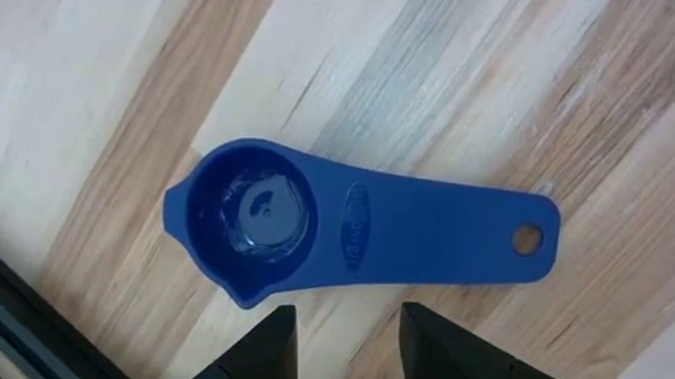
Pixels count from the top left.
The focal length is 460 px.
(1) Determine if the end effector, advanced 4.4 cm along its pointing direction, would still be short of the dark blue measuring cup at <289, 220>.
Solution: yes
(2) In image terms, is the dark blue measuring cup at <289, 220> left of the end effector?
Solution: yes
